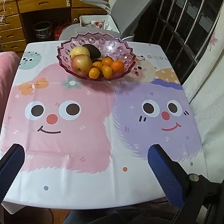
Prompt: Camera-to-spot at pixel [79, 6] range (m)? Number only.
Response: 1.022

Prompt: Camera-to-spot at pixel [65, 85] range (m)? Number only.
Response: 0.475

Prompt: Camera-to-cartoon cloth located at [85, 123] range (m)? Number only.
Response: 0.422

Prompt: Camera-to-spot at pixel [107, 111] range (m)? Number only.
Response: 0.453

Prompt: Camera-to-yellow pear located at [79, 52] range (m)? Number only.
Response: 0.452

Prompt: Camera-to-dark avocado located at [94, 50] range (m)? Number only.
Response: 0.514

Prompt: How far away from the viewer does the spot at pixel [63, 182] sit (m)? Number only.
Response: 0.332

